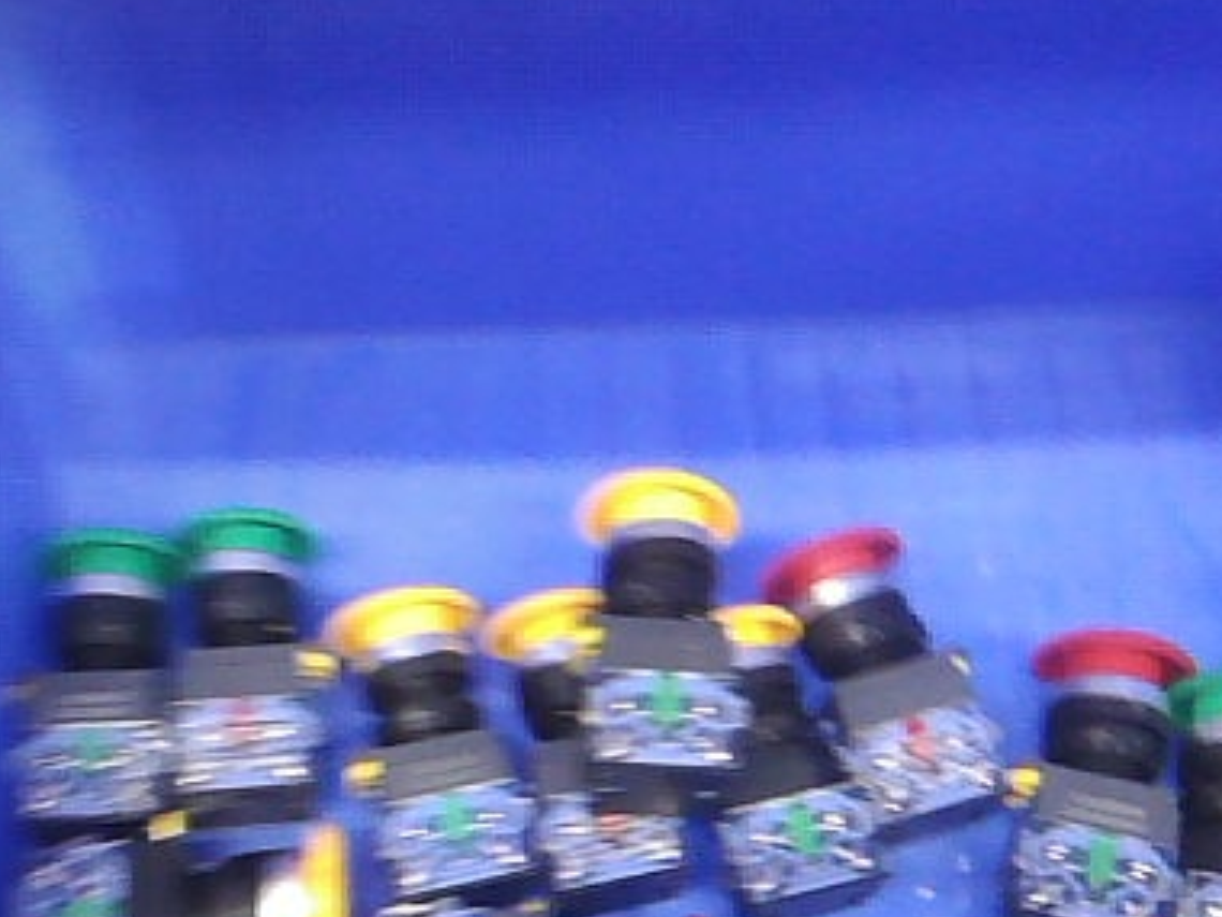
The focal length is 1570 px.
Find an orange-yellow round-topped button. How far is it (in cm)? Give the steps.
Position in the image: (625, 500)
Opposite edges: (580, 503), (734, 507)
Span in the image = √((734 - 580)² + (507 - 503)²) = 154 px
Real span ≈ 3.8 cm
Depth = focal length · real span / span in the image = 1570 · 3.8 / 154 = 38.7 cm
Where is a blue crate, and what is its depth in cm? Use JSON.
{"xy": [1091, 291], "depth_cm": 45.9}
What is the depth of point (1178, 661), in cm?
38.3
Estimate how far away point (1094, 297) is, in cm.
46.0
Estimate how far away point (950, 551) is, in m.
0.435
